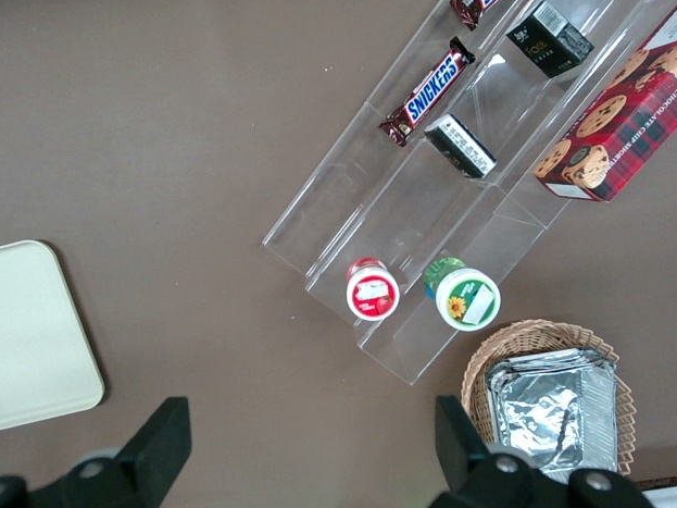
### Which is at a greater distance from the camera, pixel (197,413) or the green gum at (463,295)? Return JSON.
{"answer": "pixel (197,413)"}

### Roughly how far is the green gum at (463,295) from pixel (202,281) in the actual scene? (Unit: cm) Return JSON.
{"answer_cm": 38.9}

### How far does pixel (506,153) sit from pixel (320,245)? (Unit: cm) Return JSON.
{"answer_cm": 28.0}

